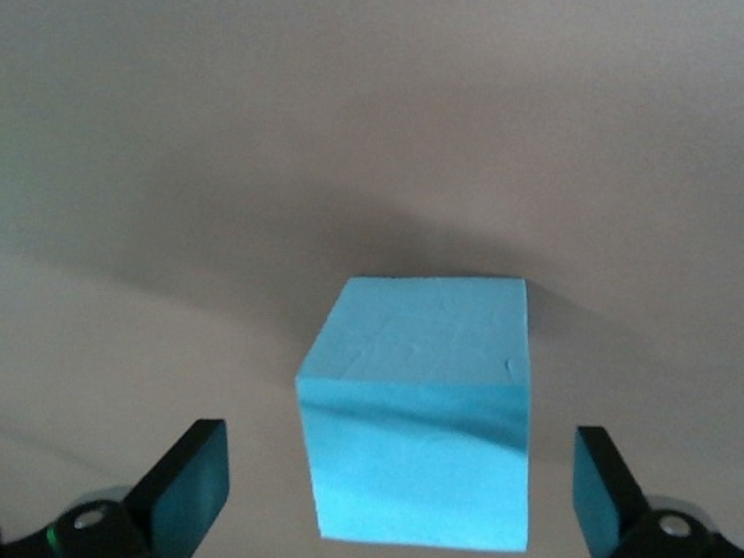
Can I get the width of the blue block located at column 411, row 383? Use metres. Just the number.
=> 0.060
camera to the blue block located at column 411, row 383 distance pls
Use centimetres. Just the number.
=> 14.9
